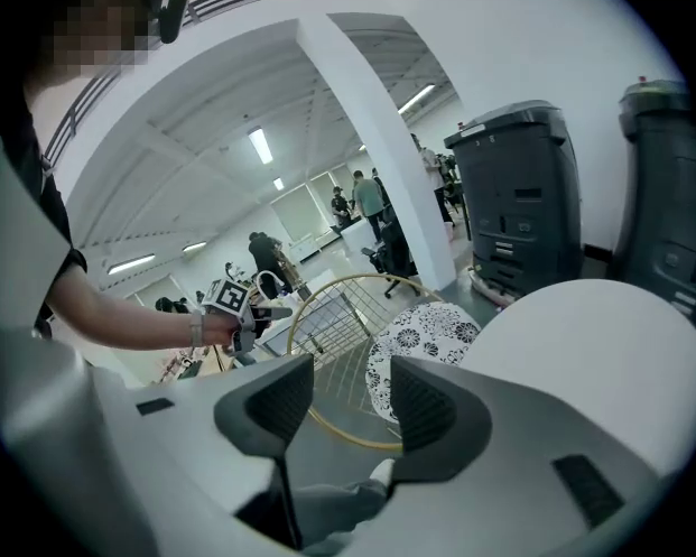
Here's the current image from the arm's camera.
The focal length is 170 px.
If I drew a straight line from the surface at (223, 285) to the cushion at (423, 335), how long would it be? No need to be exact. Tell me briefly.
57 centimetres

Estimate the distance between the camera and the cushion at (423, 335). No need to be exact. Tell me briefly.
That's 52 centimetres.

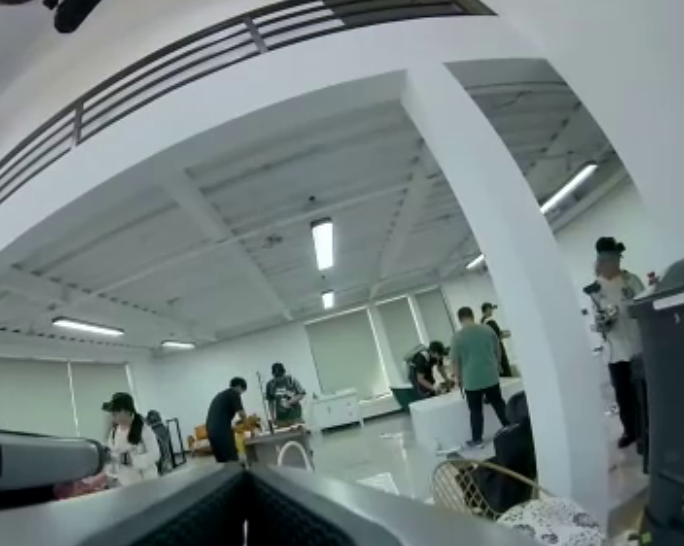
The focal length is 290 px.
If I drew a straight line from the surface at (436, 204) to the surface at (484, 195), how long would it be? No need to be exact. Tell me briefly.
263 centimetres

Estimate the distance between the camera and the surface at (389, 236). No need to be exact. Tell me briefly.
That's 422 centimetres.

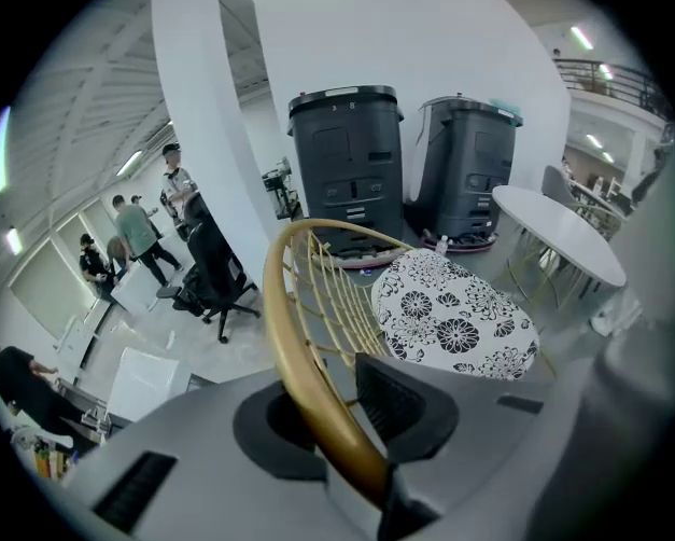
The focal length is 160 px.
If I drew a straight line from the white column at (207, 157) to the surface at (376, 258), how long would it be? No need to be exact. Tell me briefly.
105 centimetres

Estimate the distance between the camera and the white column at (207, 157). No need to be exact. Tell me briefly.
That's 49 centimetres.

